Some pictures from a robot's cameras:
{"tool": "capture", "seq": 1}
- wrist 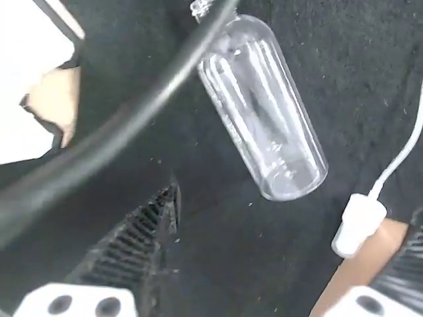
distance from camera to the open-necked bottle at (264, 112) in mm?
185 mm
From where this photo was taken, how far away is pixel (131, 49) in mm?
168 mm
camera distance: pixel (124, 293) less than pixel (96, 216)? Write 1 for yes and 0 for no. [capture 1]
1
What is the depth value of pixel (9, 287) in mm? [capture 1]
220 mm
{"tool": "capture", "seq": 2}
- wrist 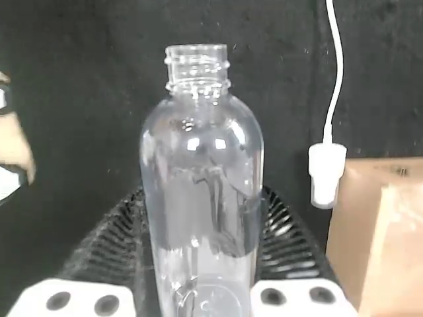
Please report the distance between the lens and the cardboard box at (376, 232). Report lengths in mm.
173 mm
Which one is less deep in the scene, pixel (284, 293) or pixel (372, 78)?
pixel (284, 293)
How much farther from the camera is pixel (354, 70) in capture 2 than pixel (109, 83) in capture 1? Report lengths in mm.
26 mm
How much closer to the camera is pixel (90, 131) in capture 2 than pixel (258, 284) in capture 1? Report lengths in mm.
44 mm
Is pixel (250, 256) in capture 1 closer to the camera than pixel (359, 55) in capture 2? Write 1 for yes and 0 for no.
0
